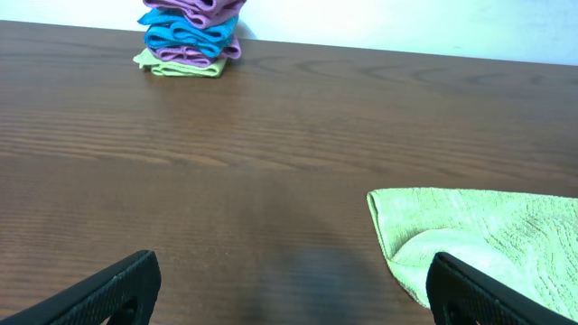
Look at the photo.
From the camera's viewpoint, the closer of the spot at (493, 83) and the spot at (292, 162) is the spot at (292, 162).
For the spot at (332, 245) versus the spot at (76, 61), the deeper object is the spot at (76, 61).
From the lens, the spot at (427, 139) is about 38.6 centimeters away.
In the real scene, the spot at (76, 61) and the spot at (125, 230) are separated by 35.6 centimeters, point to point.
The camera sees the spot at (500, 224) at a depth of 29.1 centimeters.
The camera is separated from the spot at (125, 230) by 25.3 centimeters.
